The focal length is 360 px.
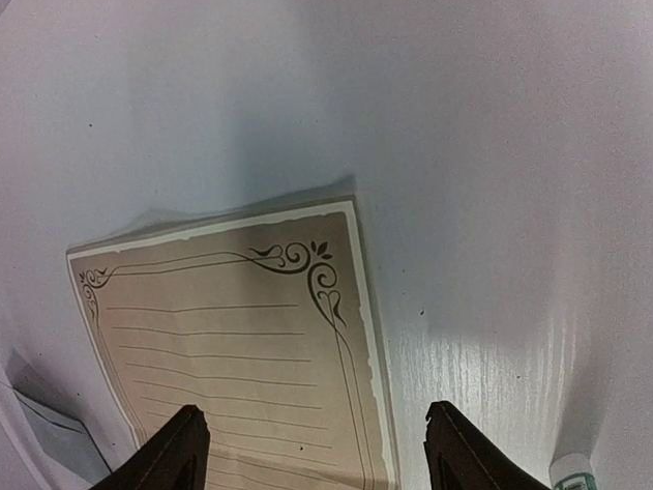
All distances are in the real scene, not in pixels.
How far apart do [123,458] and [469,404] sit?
278 millimetres

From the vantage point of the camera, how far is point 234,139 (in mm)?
126

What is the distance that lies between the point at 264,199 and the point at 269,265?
2.5cm

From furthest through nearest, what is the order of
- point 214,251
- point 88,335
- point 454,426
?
point 88,335, point 214,251, point 454,426

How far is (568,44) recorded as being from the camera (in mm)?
82

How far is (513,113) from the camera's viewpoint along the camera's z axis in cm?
9.4

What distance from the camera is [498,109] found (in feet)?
0.314

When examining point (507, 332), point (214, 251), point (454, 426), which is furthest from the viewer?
point (214, 251)

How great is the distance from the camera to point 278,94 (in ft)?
0.384

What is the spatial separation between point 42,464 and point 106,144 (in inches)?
23.64

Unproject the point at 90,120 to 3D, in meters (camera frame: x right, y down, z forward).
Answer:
(-0.123, -0.065, 0.151)

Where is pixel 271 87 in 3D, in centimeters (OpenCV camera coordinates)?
(-1.9, -5.6, 11.7)

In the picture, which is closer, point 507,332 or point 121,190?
point 507,332

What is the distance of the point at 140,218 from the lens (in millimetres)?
152

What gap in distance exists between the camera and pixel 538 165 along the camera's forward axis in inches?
3.76

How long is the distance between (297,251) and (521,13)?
113 millimetres

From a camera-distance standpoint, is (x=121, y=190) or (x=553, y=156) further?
(x=121, y=190)

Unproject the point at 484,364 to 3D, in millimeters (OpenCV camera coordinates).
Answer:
(57, 43, 116)

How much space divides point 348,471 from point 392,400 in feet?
0.175

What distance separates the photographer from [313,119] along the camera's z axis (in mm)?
115

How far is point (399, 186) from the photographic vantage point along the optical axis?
11.2 centimetres

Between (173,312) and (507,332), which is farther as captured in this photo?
(173,312)

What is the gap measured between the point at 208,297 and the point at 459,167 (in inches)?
4.45
